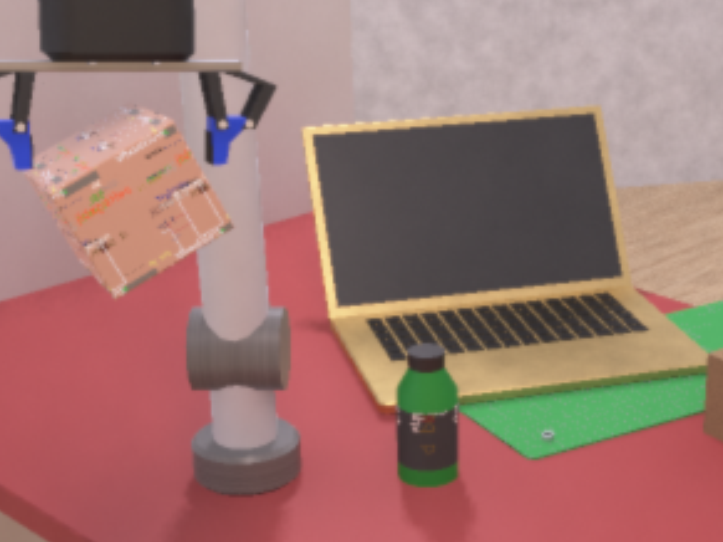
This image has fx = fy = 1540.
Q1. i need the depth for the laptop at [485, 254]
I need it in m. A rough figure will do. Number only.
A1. 1.6

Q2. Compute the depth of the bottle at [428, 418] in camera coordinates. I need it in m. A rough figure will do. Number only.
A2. 1.2

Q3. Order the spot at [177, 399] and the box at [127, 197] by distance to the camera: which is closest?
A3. box at [127, 197]

